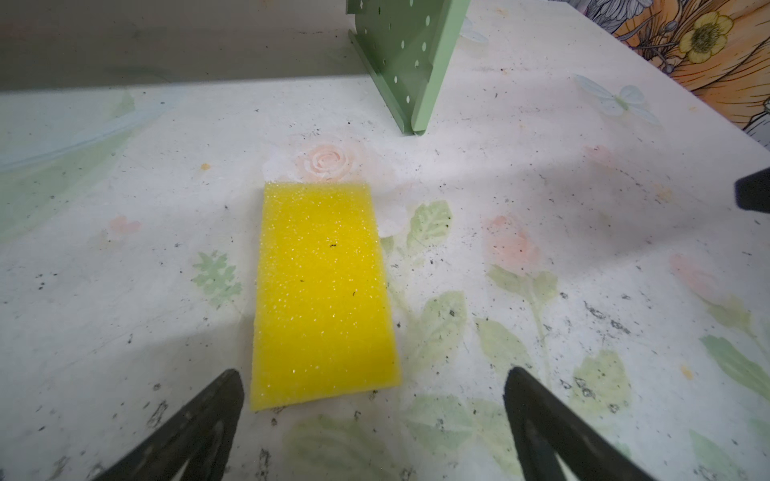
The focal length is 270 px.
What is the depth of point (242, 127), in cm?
22.1
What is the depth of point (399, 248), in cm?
18.7
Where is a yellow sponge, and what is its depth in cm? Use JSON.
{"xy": [325, 338], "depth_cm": 12.9}
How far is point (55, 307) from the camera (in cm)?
13.7
